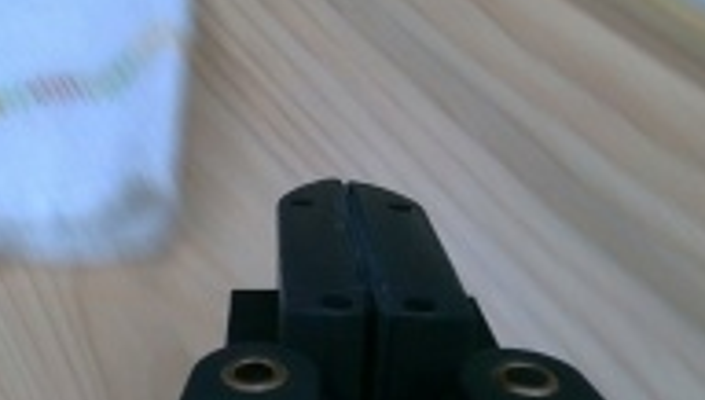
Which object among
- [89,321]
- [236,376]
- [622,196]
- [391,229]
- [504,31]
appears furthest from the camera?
[504,31]

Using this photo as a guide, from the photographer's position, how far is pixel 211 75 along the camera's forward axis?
18.5cm

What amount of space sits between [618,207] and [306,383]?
115 mm

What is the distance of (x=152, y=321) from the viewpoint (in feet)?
0.480

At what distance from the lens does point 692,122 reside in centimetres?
18.0

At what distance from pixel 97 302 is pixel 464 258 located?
0.071 meters

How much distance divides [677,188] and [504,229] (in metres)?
0.038

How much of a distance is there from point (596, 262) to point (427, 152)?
0.041m

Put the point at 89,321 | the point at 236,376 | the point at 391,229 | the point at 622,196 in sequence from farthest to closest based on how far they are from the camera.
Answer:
the point at 622,196
the point at 89,321
the point at 391,229
the point at 236,376

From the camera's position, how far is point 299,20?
0.197 meters

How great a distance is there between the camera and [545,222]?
0.163 meters

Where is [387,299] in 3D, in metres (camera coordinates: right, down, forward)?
(0.003, 0.010, 0.077)

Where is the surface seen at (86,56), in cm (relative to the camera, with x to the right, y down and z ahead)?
(-5.8, -3.1, 17.0)

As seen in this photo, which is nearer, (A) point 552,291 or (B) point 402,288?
(B) point 402,288

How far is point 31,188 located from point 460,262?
87 mm

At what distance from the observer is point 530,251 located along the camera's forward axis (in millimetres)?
159

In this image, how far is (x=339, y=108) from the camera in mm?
180

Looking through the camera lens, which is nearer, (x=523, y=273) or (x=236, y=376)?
(x=236, y=376)

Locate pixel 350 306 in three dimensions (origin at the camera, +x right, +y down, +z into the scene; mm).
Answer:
(0, 10, 78)

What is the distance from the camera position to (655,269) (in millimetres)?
158

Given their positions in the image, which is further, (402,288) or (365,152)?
(365,152)

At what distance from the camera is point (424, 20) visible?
19.7 cm

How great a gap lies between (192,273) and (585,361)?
7.4cm
